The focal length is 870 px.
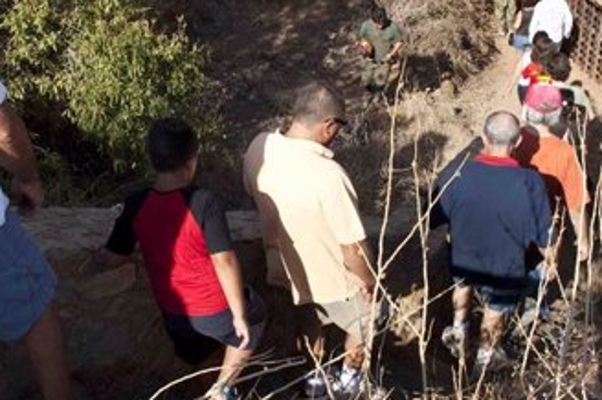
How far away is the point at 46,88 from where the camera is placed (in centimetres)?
527

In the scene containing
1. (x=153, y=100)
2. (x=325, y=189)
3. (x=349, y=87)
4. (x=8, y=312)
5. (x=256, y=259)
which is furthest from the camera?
(x=349, y=87)

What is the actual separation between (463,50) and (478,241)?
5601 millimetres

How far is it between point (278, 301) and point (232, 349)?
95cm

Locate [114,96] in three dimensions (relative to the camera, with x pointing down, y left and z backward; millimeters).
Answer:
(-618, 1112, -5116)

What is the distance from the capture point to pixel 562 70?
610 cm

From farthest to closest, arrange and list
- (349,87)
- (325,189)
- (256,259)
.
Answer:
(349,87) → (256,259) → (325,189)

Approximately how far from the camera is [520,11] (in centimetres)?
925

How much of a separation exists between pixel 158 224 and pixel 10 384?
0.85 meters

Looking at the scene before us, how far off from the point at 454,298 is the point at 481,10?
5873mm

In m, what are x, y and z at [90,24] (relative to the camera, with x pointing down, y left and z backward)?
(-1.10, 1.32, -5.33)

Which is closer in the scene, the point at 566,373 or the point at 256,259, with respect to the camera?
the point at 566,373

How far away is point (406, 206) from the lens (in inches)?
191

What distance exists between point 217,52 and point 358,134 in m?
2.21

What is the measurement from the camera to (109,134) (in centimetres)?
518

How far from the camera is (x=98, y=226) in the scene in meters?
3.43

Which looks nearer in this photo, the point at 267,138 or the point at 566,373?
the point at 566,373

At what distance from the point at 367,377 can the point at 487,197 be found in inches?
62.1

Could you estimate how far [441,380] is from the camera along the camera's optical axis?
14.0 ft

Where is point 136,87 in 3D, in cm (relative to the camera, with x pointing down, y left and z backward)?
(-67, 98, -513)

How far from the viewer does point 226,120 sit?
26.4 feet

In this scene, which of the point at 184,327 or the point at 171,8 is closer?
the point at 184,327

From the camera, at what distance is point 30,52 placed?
17.3 feet
